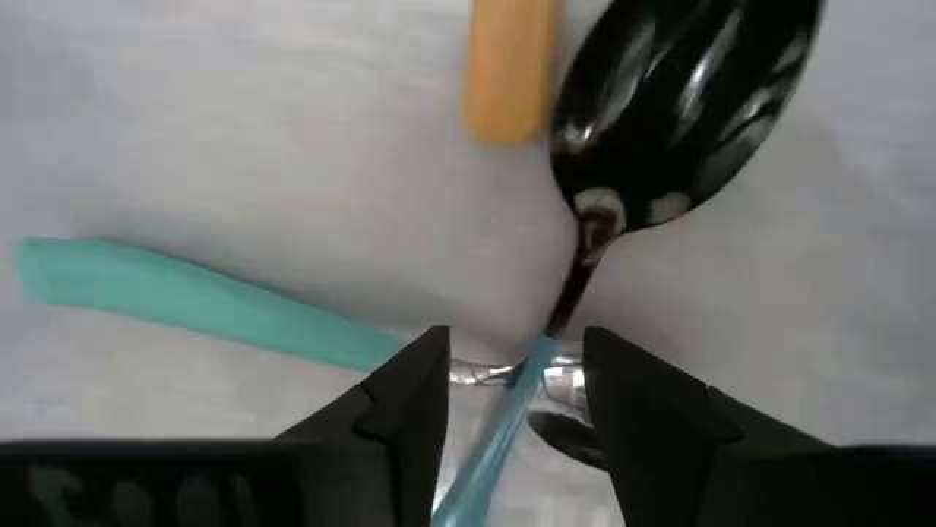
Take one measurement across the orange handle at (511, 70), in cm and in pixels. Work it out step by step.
Actual span ~ 1.8 cm
Endpoints: (470, 66), (551, 74)
Apparent span = sqrt((551 - 470)**2 + (74 - 66)**2) = 81 px
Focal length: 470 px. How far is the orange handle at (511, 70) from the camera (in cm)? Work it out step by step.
Distance from the camera = focal length * actual span / apparent span = 470 * 1.8 / 81 = 10.4 cm
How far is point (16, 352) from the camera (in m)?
0.15
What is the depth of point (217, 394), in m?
0.15
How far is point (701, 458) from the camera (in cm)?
6.0
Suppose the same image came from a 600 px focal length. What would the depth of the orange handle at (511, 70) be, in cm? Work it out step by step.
Distance from the camera = focal length * actual span / apparent span = 600 * 1.8 / 81 = 13.3 cm
